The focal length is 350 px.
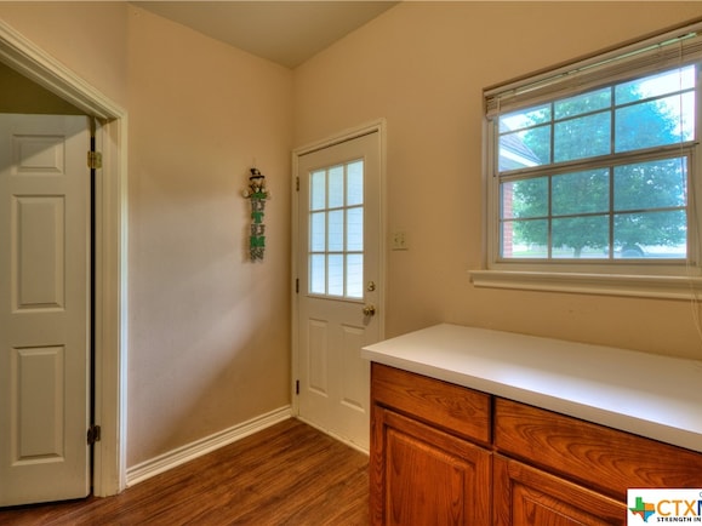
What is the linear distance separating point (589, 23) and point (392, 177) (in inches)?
40.7

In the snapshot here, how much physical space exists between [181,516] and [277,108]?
8.18 ft

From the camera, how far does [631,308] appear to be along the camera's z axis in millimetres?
1272

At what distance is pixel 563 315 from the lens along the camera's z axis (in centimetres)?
142

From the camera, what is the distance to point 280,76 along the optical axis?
2.53 metres

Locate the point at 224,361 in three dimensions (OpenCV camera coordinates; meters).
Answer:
(-0.83, 0.65, 2.25)

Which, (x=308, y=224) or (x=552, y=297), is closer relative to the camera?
(x=552, y=297)

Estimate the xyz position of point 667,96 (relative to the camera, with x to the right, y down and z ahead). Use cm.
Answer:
(113, -60, 124)

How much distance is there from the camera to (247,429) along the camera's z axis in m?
2.35

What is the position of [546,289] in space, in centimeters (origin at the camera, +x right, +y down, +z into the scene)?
(82, 11, 145)

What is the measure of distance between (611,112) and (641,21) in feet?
0.98

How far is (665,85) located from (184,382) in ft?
8.71

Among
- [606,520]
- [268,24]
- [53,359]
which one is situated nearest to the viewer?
[606,520]

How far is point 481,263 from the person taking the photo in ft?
5.41

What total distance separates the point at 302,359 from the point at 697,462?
2130 mm

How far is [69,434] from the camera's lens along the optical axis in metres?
1.70

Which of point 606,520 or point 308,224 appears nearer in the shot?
point 606,520

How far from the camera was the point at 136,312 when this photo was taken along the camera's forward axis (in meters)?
1.87

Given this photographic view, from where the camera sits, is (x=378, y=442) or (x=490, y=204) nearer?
(x=378, y=442)

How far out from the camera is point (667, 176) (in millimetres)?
1242

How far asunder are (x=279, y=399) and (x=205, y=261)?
3.83 ft

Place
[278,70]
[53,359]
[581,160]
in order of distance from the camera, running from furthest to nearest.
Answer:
1. [278,70]
2. [53,359]
3. [581,160]

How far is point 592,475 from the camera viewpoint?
83 cm
